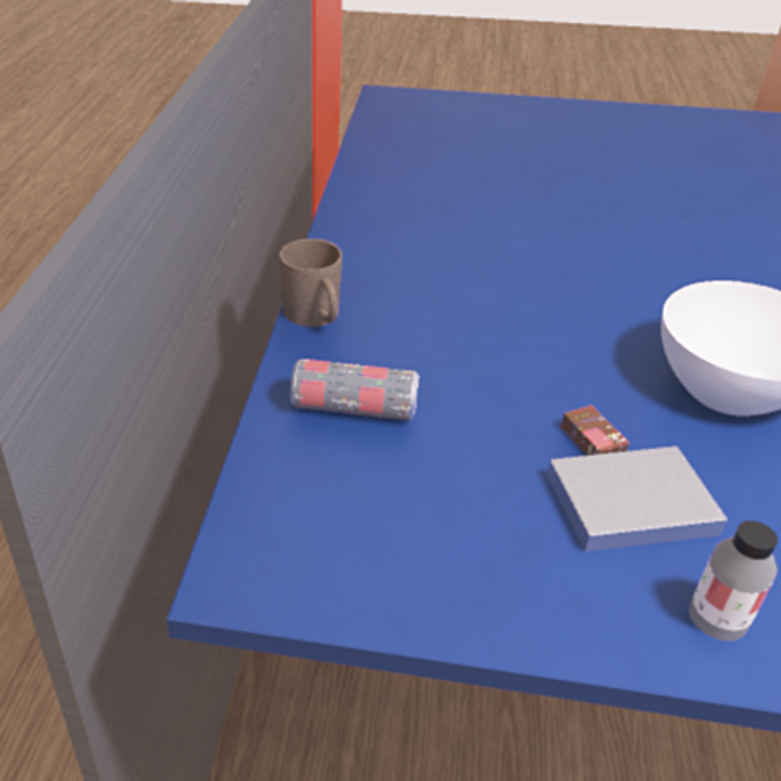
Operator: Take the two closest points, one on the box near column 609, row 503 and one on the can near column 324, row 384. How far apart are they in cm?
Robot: about 14.9 centimetres
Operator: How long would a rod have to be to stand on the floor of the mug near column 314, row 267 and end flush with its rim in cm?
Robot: about 8.0 centimetres
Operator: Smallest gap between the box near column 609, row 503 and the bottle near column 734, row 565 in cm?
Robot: about 6.2 centimetres
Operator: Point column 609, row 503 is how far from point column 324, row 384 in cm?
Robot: about 30.9 centimetres
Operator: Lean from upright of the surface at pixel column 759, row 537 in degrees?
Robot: about 89°
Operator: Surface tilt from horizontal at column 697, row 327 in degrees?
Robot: about 58°
